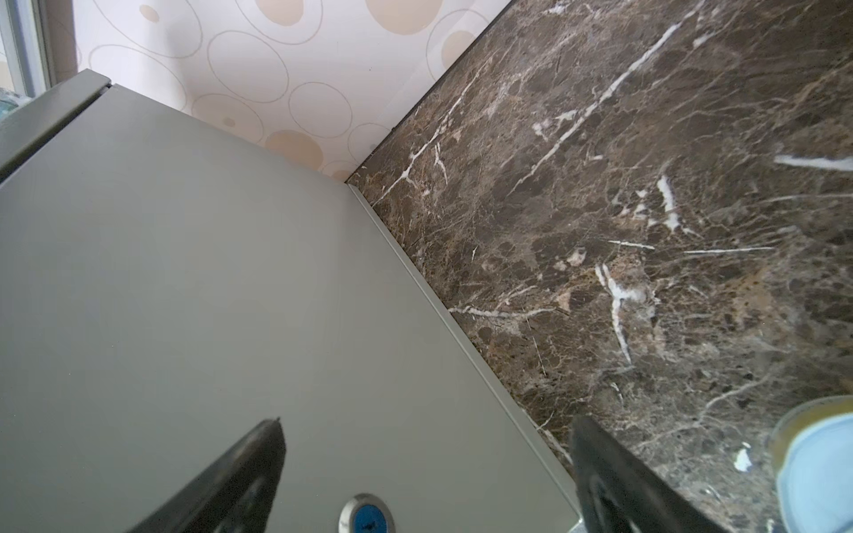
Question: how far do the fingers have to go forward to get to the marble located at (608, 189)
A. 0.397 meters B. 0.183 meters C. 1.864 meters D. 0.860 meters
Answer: B

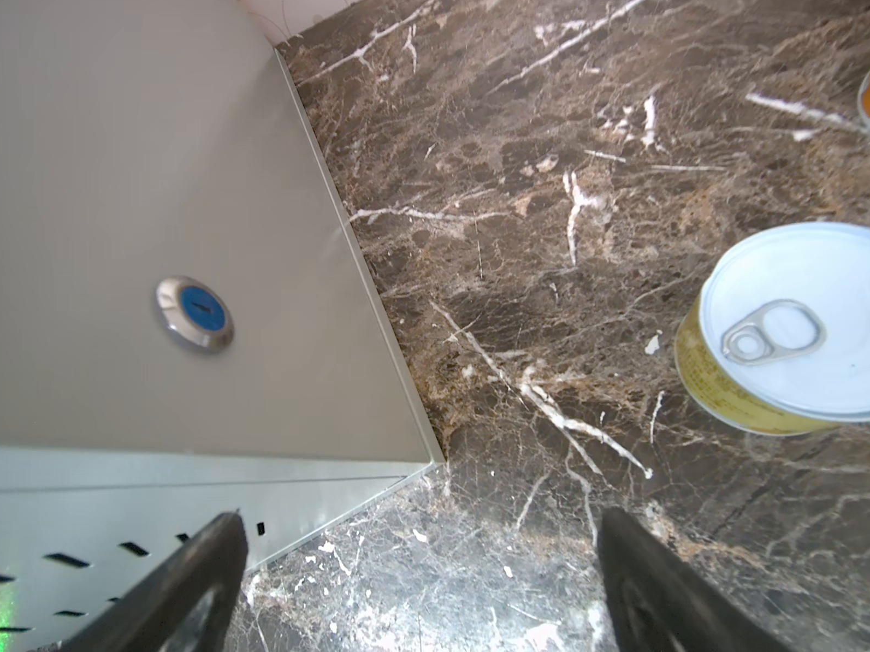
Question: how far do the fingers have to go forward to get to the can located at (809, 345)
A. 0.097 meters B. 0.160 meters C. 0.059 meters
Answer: C

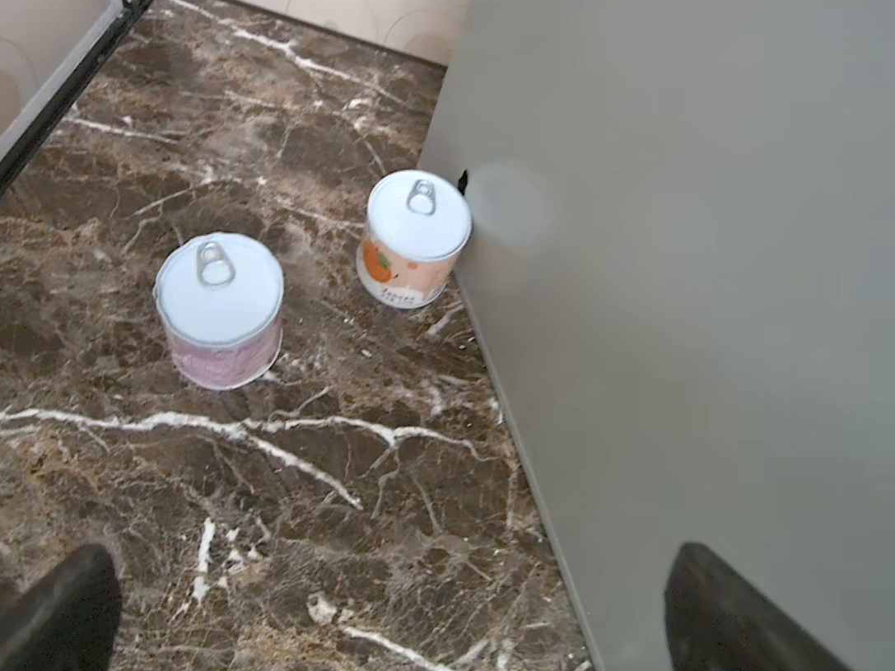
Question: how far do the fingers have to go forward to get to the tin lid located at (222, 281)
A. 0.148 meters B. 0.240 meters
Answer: B

